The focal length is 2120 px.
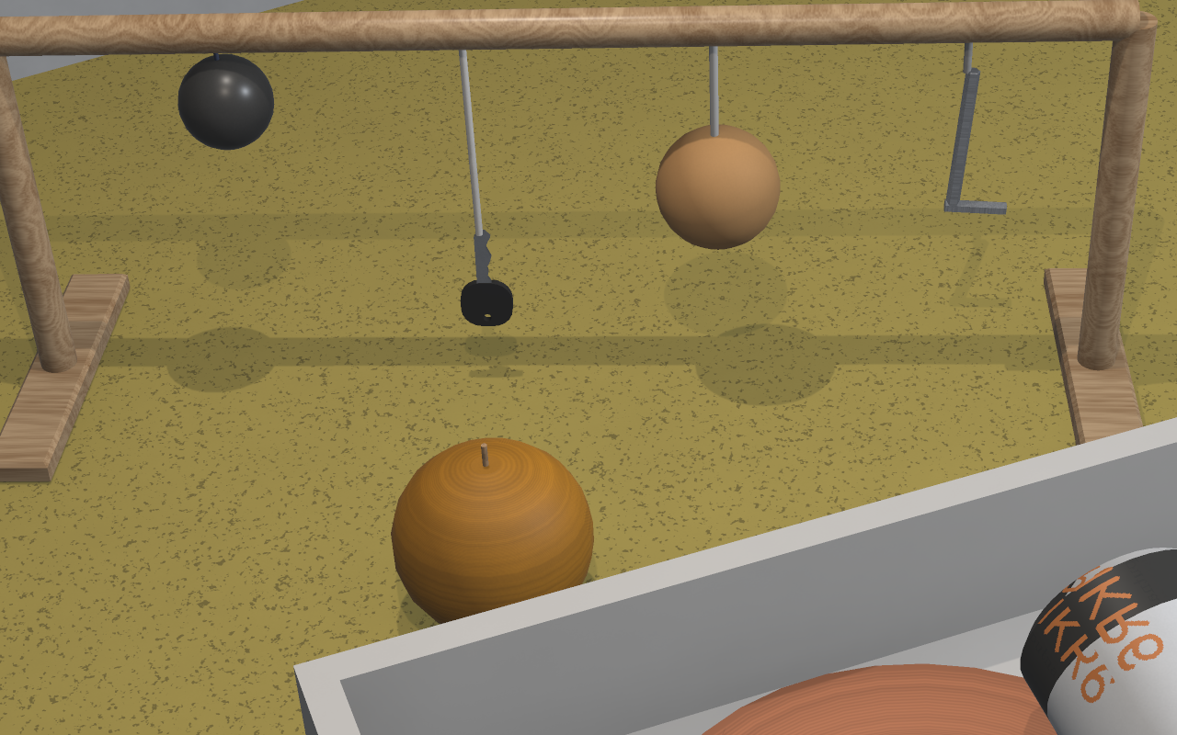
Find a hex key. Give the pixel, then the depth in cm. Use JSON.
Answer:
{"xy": [962, 152], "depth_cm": 94.3}

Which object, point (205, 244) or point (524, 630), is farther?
point (205, 244)

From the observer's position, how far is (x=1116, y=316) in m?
0.986

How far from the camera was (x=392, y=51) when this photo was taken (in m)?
1.319

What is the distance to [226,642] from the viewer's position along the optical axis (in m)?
0.897

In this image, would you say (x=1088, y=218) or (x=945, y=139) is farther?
(x=945, y=139)

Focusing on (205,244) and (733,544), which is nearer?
(733,544)

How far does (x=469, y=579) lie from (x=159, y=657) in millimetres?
146

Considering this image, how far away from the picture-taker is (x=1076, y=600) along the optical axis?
73.9 centimetres

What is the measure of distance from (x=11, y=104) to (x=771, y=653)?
422 mm

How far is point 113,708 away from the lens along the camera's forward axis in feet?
2.851

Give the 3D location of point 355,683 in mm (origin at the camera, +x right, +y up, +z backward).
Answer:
(-85, -115, -774)

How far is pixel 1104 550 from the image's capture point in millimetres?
879

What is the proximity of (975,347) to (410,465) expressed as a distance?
0.284 m

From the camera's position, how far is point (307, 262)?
113.1 cm

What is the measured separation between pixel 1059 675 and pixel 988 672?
10.0 centimetres

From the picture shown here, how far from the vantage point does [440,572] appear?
2.786 feet

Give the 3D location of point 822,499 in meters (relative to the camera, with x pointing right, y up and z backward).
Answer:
(0.105, -0.059, -0.955)
